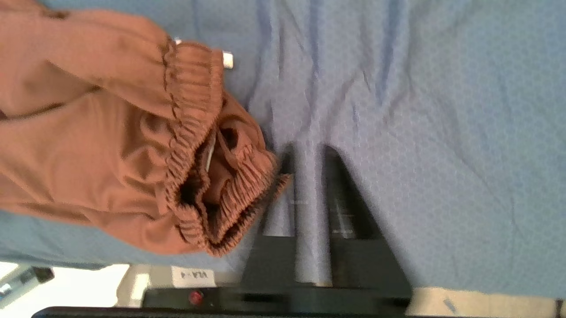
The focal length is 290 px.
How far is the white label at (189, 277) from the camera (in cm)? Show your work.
Physical size ≈ 10.0 cm
Endpoints: (172, 277), (213, 277)
Apparent size = 213 − 172 = 41 px
Depth = focal length × physical size / apparent size = 290 × 10.0 / 41 = 70.7 cm
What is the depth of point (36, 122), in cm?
25.8
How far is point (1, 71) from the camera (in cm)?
22.8
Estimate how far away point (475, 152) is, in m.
0.235
